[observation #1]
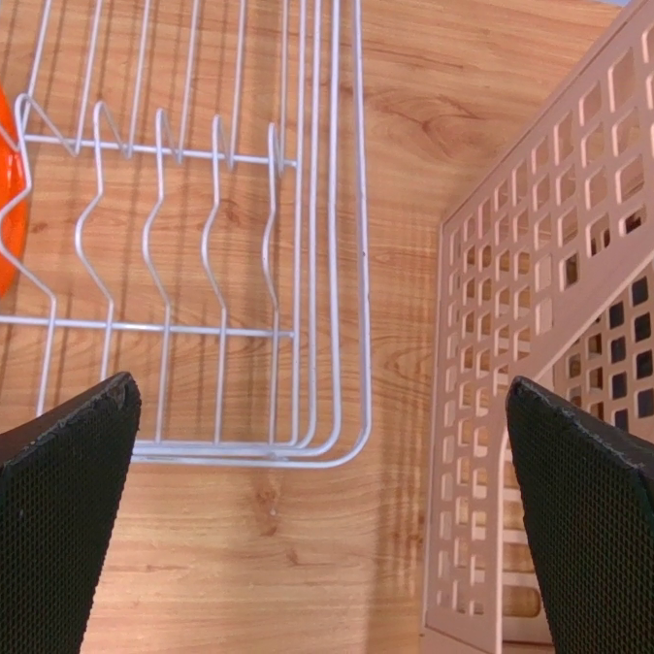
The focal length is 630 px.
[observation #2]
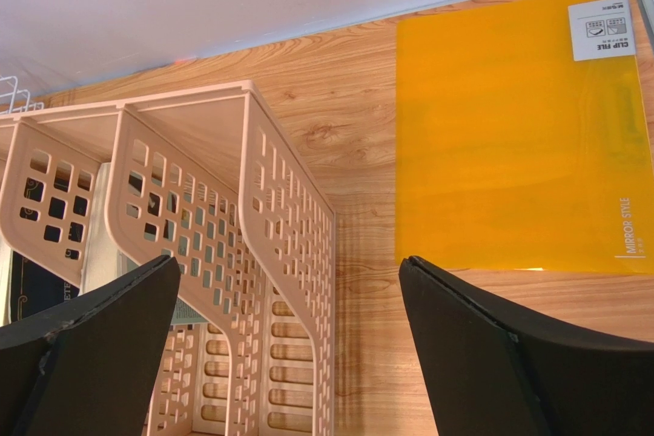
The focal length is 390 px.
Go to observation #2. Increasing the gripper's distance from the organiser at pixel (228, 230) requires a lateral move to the right.
